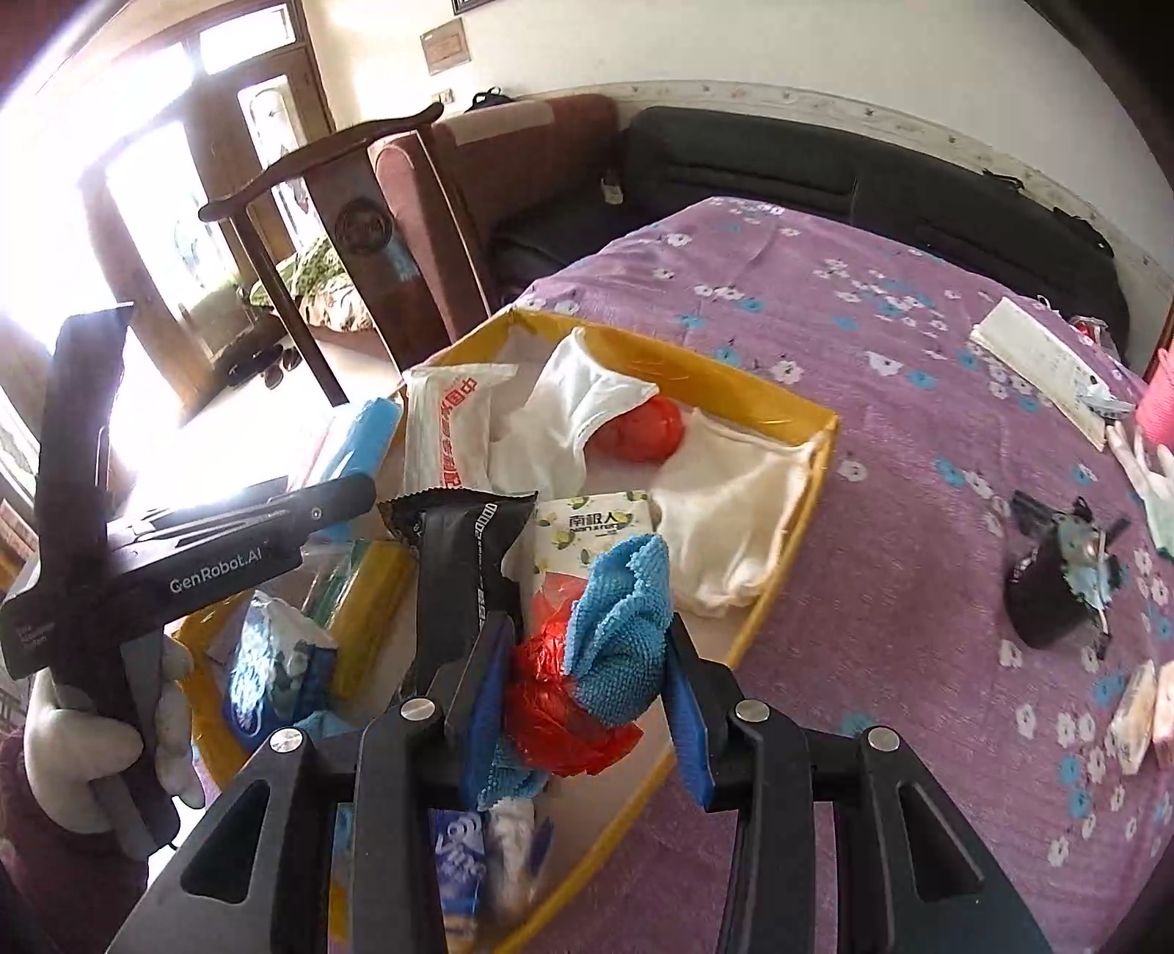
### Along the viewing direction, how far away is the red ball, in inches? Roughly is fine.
9

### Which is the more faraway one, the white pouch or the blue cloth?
white pouch

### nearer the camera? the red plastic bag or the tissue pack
red plastic bag

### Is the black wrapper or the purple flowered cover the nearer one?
black wrapper

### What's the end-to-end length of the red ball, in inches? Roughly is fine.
2

